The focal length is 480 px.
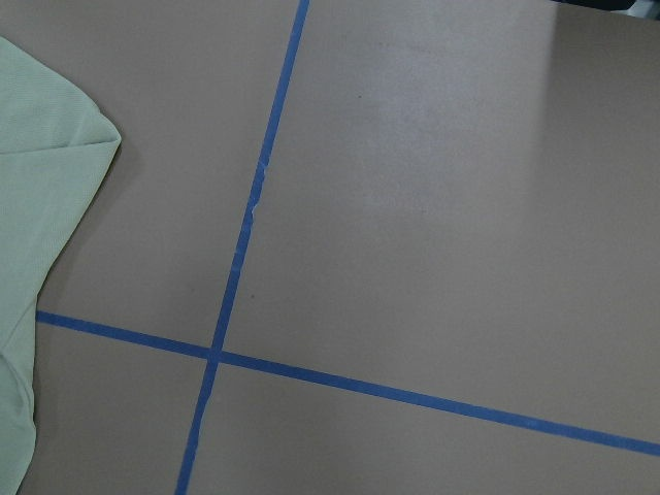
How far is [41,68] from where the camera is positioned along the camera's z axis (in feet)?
1.529

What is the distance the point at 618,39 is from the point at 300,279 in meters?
0.387

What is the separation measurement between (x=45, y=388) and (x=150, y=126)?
255mm

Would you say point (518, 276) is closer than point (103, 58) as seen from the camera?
Yes

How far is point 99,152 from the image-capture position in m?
0.443

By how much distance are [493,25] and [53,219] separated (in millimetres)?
458

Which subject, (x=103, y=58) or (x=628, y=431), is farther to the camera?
(x=103, y=58)

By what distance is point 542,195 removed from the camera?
440 millimetres

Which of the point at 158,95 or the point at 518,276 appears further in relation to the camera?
the point at 158,95

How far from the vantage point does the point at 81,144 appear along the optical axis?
45.0 cm

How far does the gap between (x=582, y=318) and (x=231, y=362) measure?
1.025 feet

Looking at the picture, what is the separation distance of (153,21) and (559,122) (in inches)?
16.08

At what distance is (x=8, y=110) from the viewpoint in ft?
1.511

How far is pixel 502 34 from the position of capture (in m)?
0.466

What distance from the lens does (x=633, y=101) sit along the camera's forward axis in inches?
17.82

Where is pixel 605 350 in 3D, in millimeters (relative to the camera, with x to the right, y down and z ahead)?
(241, 91, 417)

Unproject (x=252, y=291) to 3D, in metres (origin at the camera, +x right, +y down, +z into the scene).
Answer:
(-0.071, 0.041, 0.430)

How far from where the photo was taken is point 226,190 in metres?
0.445

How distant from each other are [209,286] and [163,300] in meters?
0.043

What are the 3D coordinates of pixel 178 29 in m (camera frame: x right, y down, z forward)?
(-0.151, -0.215, 0.473)

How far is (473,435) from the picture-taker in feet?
1.338
